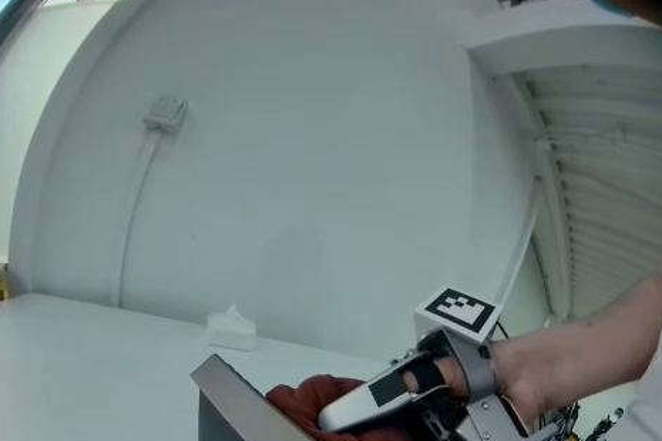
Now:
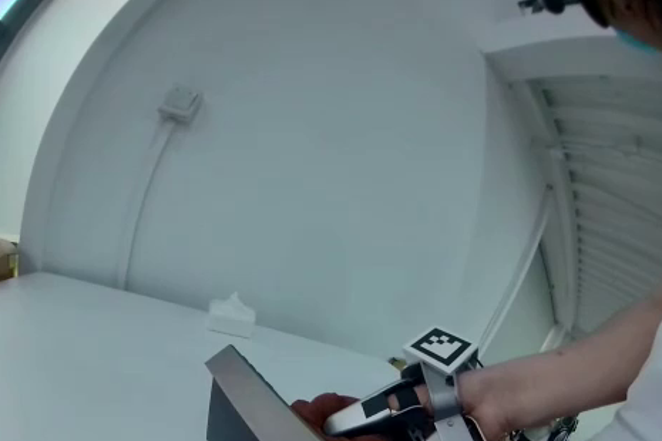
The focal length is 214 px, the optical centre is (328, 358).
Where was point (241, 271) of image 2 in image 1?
[237, 281]
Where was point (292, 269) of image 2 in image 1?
[289, 276]
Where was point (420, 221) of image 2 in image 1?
[415, 220]
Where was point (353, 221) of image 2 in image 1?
[348, 224]
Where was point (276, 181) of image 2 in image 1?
[269, 187]
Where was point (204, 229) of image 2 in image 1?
[197, 240]
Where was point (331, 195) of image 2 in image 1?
[324, 199]
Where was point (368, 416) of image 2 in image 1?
moved
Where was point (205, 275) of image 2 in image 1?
[201, 287]
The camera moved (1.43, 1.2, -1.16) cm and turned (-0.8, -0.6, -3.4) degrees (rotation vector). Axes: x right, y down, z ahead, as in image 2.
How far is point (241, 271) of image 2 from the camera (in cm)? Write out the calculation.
In image 1: (237, 281)
Lens distortion: too large to triangulate
Depth ≈ 54.6 cm
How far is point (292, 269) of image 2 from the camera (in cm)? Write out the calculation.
In image 1: (289, 276)
Lens distortion: small
Without the rotation = (289, 276) rotated by (0.8, 0.6, 3.4) degrees = (296, 271)
Parallax in x = 296 − 292 = 4 px, too small to triangulate
Depth ≈ 60.2 cm
